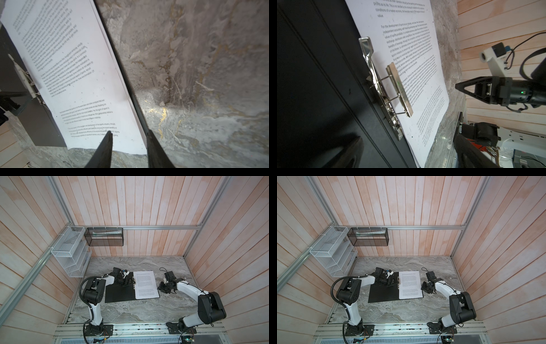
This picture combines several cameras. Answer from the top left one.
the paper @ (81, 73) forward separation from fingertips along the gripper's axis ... 7.7 cm
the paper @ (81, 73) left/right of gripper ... Left
